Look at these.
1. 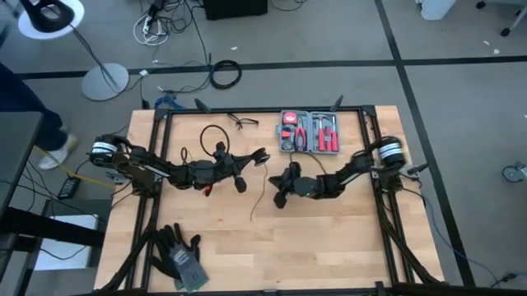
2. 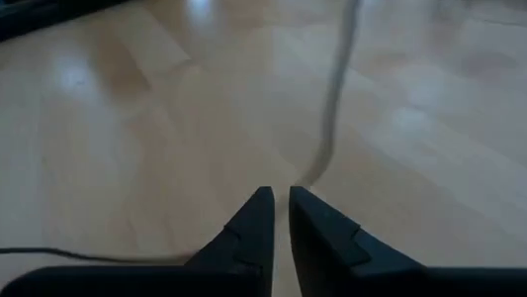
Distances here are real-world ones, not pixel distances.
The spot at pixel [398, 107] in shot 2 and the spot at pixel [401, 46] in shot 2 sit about 0.076 meters from each other.
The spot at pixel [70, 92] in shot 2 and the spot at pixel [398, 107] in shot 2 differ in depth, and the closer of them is the spot at pixel [398, 107] in shot 2.
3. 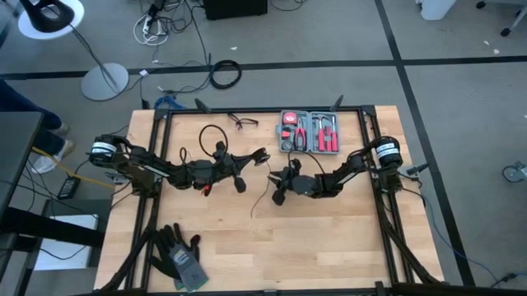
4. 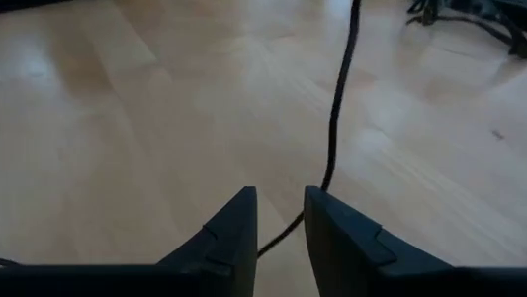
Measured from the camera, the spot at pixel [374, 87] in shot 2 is 0.214 meters away.
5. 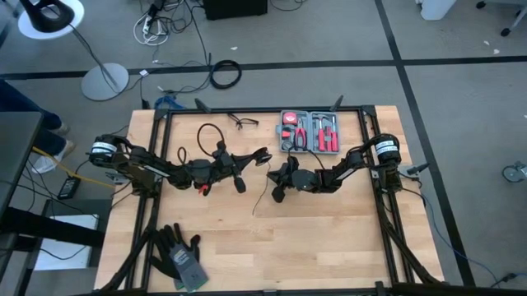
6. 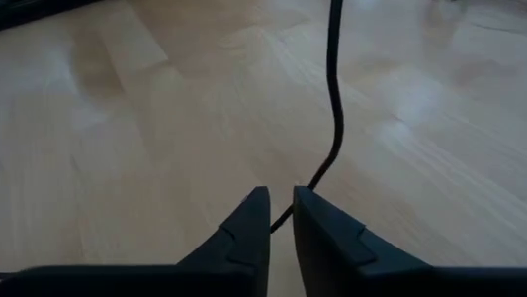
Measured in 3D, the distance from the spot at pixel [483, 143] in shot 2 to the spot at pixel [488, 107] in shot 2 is 0.032 meters.
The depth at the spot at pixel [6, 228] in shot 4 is 0.144 meters.
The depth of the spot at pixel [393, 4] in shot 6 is 0.289 meters.
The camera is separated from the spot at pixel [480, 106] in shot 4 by 0.212 meters.
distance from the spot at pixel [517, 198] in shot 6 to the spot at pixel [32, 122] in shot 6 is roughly 0.284 meters
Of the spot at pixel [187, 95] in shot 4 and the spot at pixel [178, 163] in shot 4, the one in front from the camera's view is the spot at pixel [178, 163] in shot 4.
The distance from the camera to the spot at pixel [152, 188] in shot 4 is 0.162 meters.
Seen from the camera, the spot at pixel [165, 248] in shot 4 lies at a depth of 0.137 meters.
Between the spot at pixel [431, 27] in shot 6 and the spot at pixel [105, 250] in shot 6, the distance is 0.265 meters.
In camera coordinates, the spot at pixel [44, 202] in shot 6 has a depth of 0.164 meters.
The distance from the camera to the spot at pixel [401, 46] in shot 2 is 0.247 meters.
